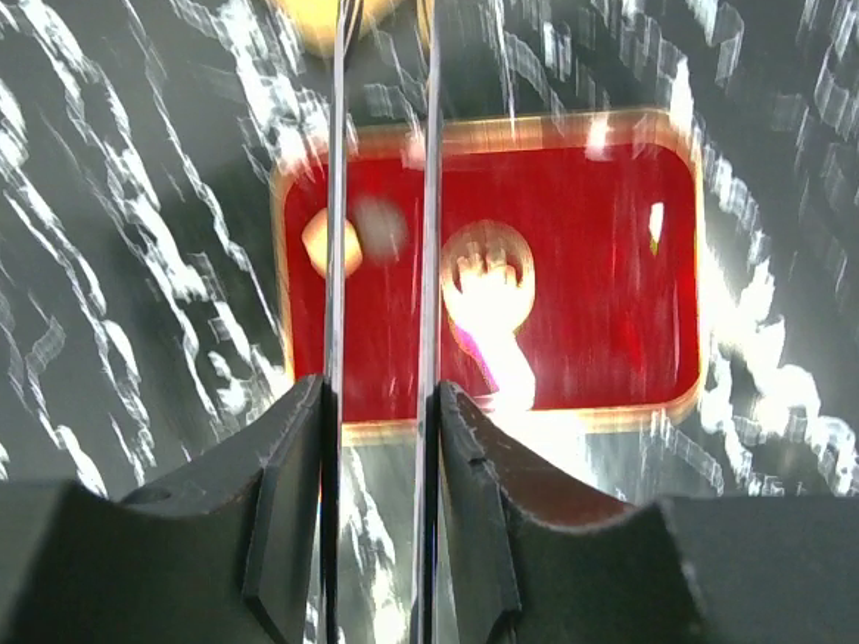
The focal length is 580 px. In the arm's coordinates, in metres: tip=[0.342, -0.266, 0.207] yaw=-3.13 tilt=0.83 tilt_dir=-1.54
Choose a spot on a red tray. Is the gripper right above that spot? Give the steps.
Red tray: at (585, 199)
Where the gripper would land: (393, 339)
Offset right in the picture ≈ 0.112 m
Offset up in the picture ≈ 0.085 m
Picture right, in the arm's axes = (cos(yaw), sin(yaw)) = (cos(-3.13), sin(-3.13)) = (-1.000, -0.012)
Picture up, in the arm's axes = (-sin(yaw), cos(yaw)) = (0.012, -1.000)
Move = offset right · picture right + offset up · picture up = 0.112 · (-1.000, -0.012) + 0.085 · (0.012, -1.000) = (-0.111, -0.086) m
New position = tip + move = (0.342, -0.266) + (-0.111, -0.086) = (0.231, -0.352) m
Distance to move = √((-0.111)² + (-0.086)²) = 0.140 m
Lined up (within 0.02 m)? 0.140 ≥ 0.02, so no
